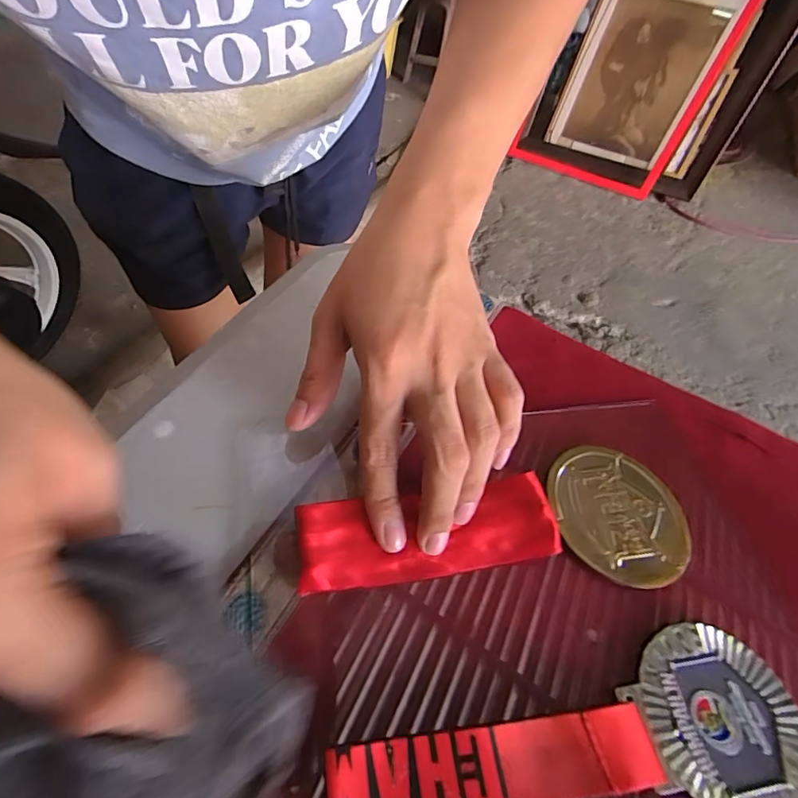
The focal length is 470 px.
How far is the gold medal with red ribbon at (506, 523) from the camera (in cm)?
23.2
